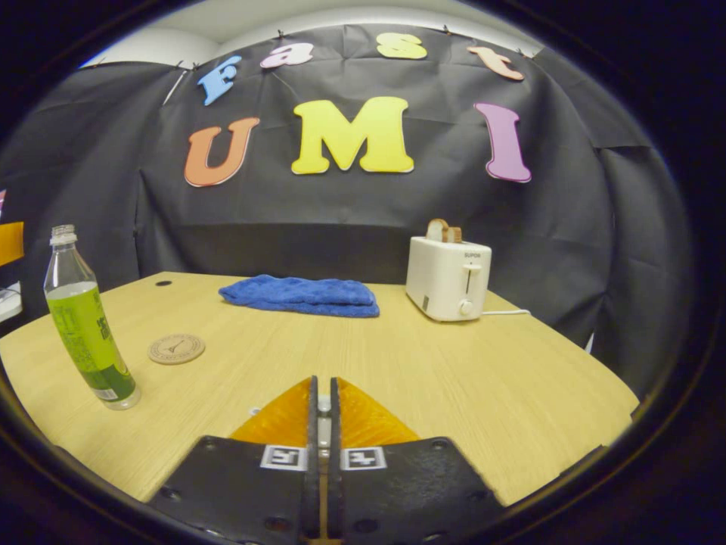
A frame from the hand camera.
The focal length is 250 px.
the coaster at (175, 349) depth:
256 millimetres
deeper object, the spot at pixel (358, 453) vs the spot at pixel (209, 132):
The spot at pixel (209, 132)
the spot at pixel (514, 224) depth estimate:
606 millimetres
